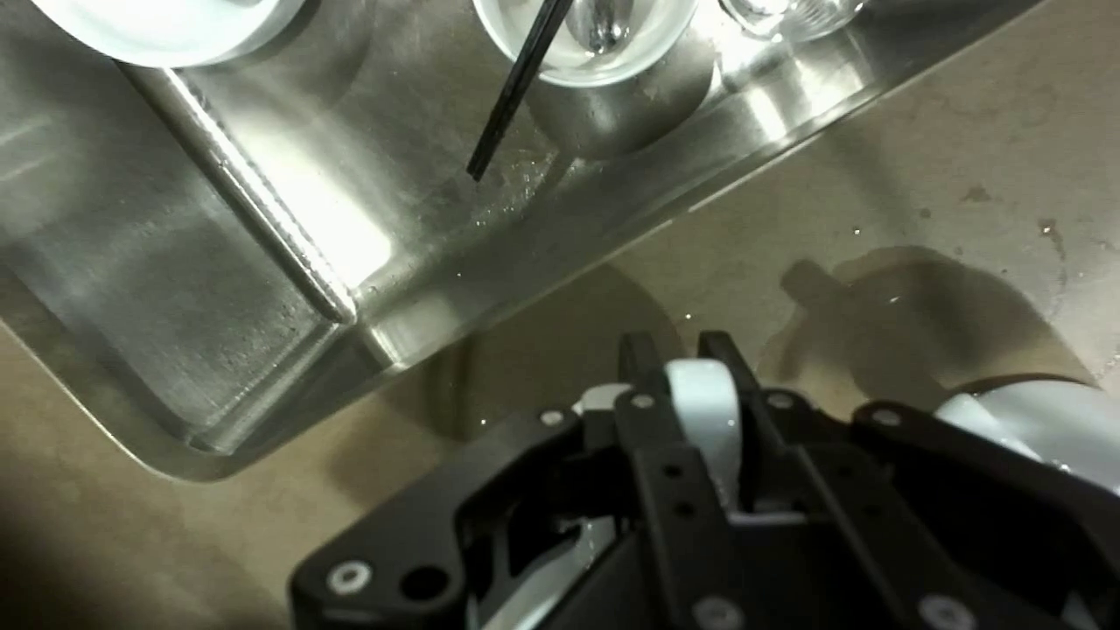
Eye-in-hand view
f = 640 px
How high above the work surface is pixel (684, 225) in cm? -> about 0.0 cm
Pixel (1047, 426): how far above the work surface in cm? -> about 2.0 cm
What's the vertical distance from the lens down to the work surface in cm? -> about 21.5 cm
